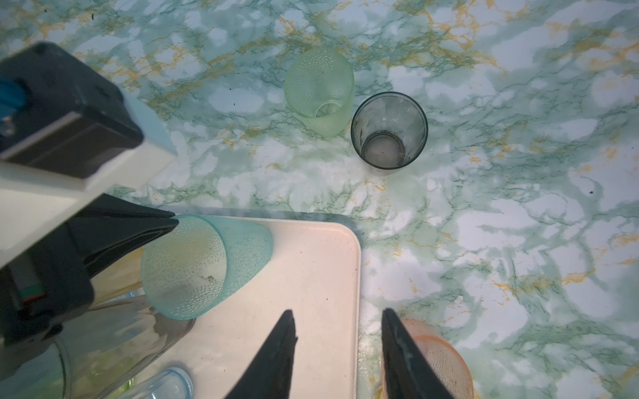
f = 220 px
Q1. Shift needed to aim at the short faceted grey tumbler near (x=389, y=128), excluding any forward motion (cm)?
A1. Right 7.1 cm; up 3.1 cm.

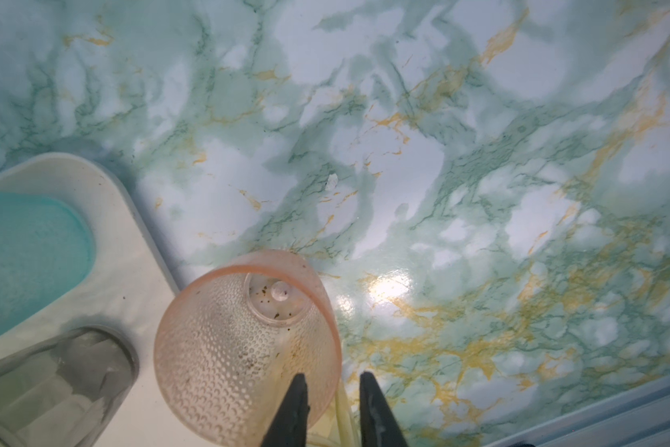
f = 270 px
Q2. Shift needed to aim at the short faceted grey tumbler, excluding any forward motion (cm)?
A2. Left 13.6 cm; down 3.3 cm.

